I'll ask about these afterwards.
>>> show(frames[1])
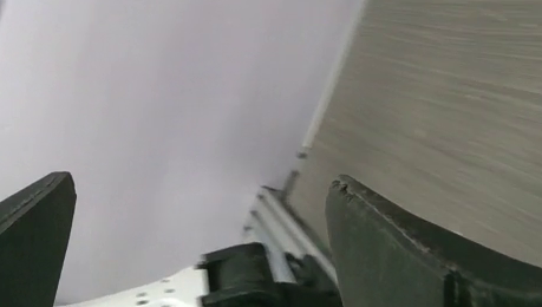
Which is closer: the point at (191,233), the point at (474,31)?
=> The point at (474,31).
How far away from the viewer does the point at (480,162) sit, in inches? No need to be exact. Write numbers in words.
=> Eighteen inches.
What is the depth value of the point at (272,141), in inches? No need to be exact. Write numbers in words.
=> Thirty-three inches.
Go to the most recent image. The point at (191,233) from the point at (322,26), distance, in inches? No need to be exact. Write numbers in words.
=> Fifteen inches.
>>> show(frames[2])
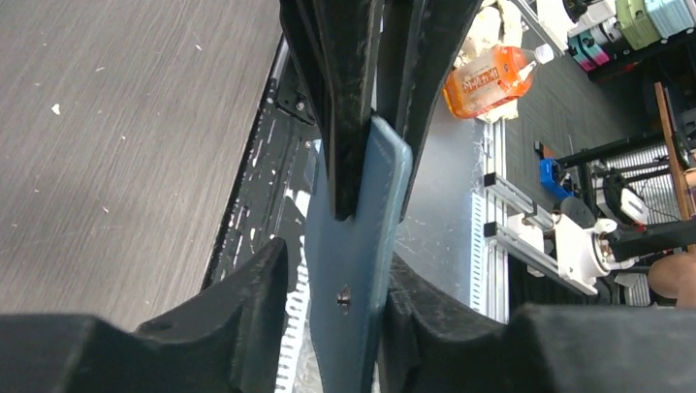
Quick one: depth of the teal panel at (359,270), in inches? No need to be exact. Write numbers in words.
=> Four inches.
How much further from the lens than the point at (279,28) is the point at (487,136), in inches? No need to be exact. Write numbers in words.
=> Thirteen inches.
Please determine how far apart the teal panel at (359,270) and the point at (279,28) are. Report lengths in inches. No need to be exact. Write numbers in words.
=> Twenty-three inches.
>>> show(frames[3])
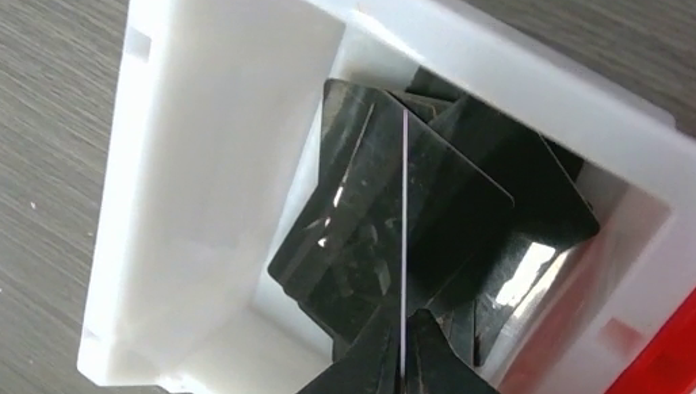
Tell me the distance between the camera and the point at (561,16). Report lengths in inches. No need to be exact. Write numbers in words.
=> Six inches.
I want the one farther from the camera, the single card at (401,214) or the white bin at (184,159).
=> The single card.
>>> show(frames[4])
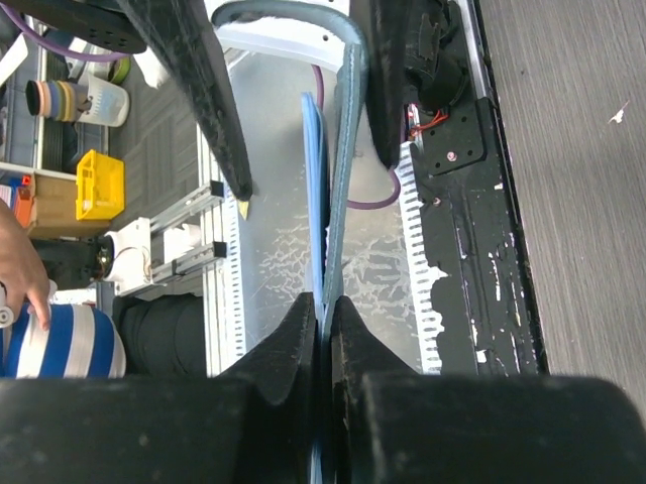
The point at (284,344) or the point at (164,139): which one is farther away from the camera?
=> The point at (164,139).
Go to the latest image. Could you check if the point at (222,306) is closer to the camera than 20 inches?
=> No.
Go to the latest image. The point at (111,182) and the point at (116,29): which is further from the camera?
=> The point at (111,182).
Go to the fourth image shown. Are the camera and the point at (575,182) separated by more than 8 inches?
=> Yes.
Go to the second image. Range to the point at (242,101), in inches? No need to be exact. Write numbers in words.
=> Twenty-one inches.
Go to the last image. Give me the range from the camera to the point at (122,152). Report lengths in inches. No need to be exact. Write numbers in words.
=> One hundred thirty-four inches.
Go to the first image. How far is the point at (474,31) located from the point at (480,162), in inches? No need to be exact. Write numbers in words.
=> Five inches.
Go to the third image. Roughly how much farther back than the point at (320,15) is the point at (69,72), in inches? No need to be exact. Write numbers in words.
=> Three inches.
